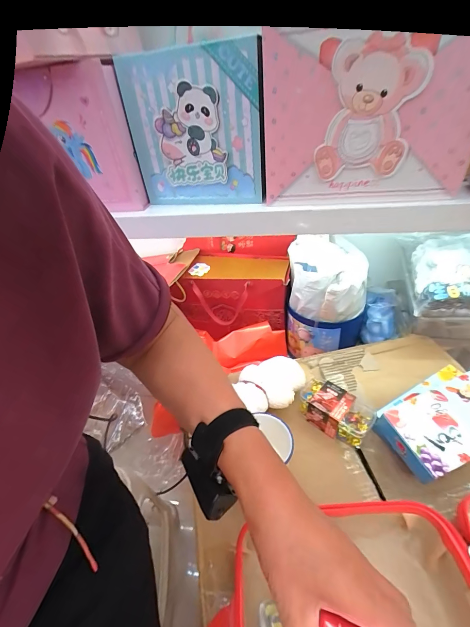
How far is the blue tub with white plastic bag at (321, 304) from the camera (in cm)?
69.9
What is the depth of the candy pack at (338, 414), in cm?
50.3
